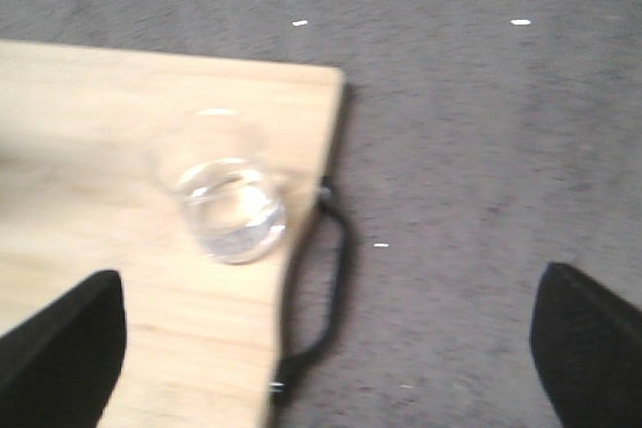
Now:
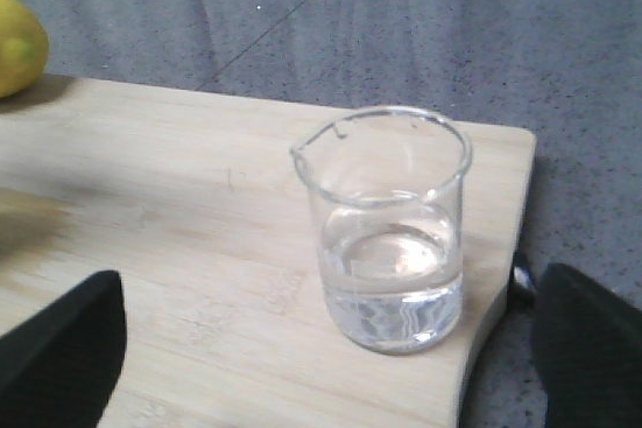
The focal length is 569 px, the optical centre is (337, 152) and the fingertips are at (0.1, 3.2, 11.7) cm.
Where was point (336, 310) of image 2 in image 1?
[200, 242]
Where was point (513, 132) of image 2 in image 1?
[323, 72]
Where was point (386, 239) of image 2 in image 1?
[224, 191]
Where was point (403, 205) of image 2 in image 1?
[229, 169]
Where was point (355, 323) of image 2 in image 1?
[214, 250]
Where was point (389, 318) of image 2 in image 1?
[235, 244]
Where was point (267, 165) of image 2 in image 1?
[135, 120]
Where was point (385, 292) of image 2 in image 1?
[229, 229]
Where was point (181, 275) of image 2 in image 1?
[87, 226]
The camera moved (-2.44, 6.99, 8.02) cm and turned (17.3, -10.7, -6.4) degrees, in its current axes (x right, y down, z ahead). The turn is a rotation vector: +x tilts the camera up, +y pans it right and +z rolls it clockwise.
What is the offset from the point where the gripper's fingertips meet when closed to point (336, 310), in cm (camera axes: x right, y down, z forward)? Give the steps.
Match in image 1: (200, 242)
Lens distortion: small
Corrected for the turn = (200, 242) rotated by (-17.3, 10.7, 6.4) degrees = (282, 416)
Shift in y = 416 − 310 = 106 px
Pixels from centre = 416 − 152 = 264 px
Depth = (focal length × move down − pixels from centre × move ahead) ÷ shift = (569 × 6.99 − 264 × 8.02) ÷ 106 = (3977.31 − 2117.28) ÷ 106 = 1860.03 ÷ 106 = 17.5 cm
Right of the camera = (x − centre x) × depth ÷ focal length = (336 − 337) × 17.5 ÷ 569 = 0.0 cm
Down from the camera = (y − centre y) × depth ÷ focal length = (310 − 152) × 17.5 ÷ 569 = 4.9 cm
Offset = (right, down, depth) − fingertips = (0.0, 4.9, 17.5) − (0.1, 3.2, 11.7) = (-0.1, 1.7, 5.8) cm
Between the fingers? no
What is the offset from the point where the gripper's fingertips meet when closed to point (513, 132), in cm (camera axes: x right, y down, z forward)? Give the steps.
Match in image 1: (323, 72)
Lens distortion: small
Corrected for the turn = (323, 72) rotated by (-17.3, 10.7, 6.4) degrees = (430, 250)
Shift in y = 250 − 132 = 118 px
Pixels from centre = 250 − 152 = 98 px
Depth = (focal length × move down − pixels from centre × move ahead) ÷ shift = (569 × 6.99 − 98 × 8.02) ÷ 118 = (3977.31 − 785.96) ÷ 118 = 3191.35 ÷ 118 = 27.0 cm
Right of the camera = (x − centre x) × depth ÷ focal length = (513 − 337) × 27.0 ÷ 569 = 8.4 cm
Down from the camera = (y − centre y) × depth ÷ focal length = (132 − 152) × 27.0 ÷ 569 = -0.9 cm
Offset = (right, down, depth) − fingertips = (8.4, -0.9, 27.0) − (0.1, 3.2, 11.7) = (8.3, -4.1, 15.3) cm
Between the fingers? no
